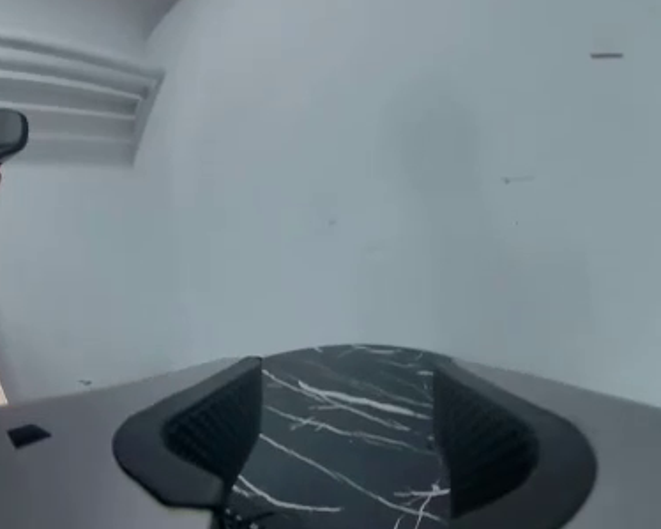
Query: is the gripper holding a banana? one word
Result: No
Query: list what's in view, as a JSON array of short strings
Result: ["two black gripper fingers", "black marble-patterned surface with white veins", "pale wall with a few small marks", "grey ridged structure at upper left", "rounded dark object at left edge", "small black piece at lower left", "grey surface"]
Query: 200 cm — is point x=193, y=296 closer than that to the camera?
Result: Yes.
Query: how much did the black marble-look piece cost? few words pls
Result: can't tell from a photo
